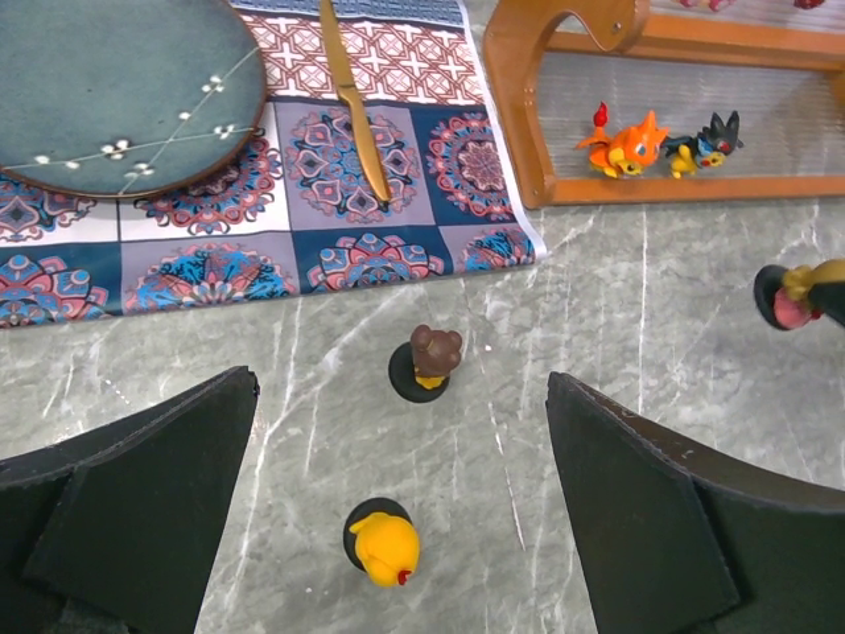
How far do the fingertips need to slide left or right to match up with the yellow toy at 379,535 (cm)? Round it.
left by 2cm
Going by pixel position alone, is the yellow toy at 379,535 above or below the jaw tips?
below
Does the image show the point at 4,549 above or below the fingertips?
below
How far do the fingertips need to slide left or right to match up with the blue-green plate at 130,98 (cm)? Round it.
left by 21cm
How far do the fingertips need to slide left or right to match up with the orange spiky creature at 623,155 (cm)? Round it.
right by 17cm
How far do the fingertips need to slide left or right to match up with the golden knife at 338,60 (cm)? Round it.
left by 7cm
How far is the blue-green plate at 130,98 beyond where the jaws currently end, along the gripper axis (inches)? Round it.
11in
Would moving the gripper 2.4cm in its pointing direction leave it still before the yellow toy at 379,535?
no
